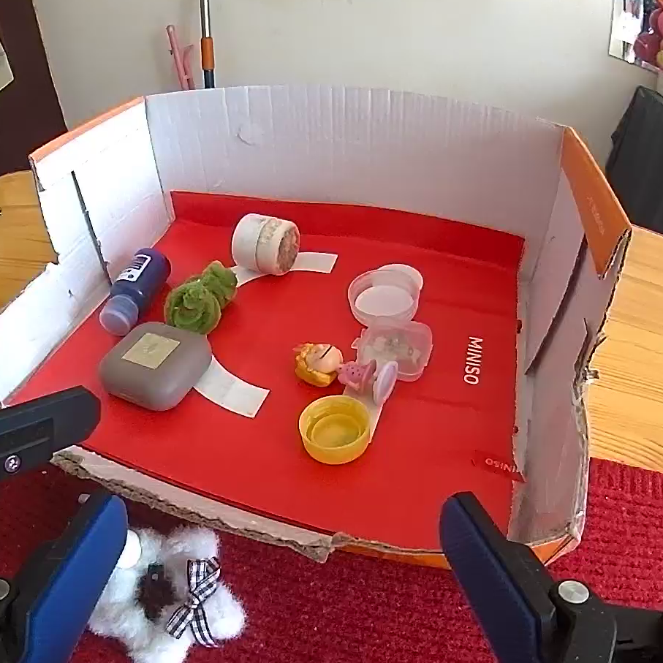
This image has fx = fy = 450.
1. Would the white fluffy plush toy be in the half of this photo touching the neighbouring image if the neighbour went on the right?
no
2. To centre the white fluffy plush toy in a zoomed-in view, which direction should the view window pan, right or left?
left
